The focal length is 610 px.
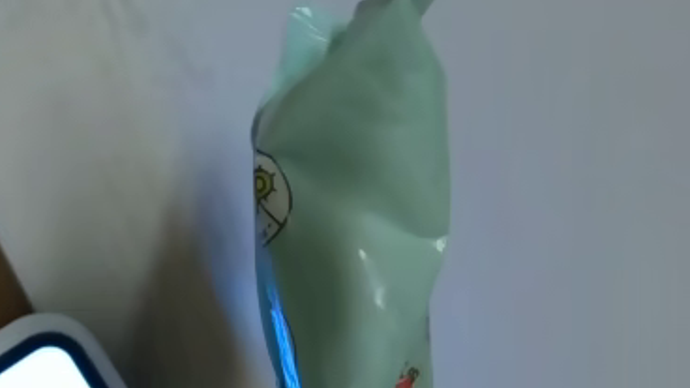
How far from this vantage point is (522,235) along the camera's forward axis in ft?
0.802

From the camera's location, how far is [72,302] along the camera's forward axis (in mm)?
318

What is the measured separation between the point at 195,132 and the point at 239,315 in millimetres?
89

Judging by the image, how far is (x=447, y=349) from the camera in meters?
0.263

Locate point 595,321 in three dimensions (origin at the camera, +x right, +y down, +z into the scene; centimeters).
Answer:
(10.0, 5.1, 24.3)

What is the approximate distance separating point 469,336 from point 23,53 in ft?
0.806

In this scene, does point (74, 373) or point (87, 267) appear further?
point (87, 267)

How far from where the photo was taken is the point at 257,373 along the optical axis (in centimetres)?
29.1

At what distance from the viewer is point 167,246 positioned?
288 millimetres

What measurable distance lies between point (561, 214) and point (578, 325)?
4.7 cm

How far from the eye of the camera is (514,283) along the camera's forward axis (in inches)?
9.80

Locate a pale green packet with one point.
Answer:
(360, 192)

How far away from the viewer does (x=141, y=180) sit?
0.283 meters

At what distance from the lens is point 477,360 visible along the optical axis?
0.259 meters

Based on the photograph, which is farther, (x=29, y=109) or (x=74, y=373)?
(x=29, y=109)

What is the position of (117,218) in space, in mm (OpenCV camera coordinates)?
(-111, 12, 294)

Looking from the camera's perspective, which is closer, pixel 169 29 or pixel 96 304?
pixel 169 29

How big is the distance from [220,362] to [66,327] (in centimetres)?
8.4
